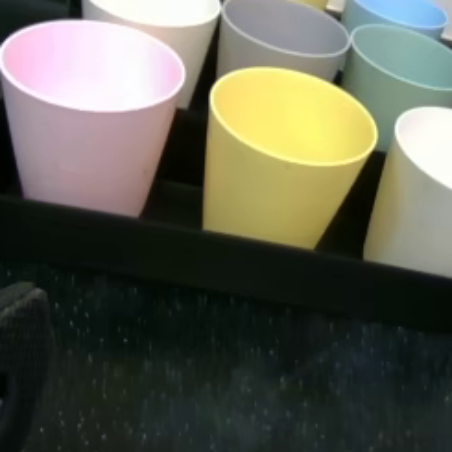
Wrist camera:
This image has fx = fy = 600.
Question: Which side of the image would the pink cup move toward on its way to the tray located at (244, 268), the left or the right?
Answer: right

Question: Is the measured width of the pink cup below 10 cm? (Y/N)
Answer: Y

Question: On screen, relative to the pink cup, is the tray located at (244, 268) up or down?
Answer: down

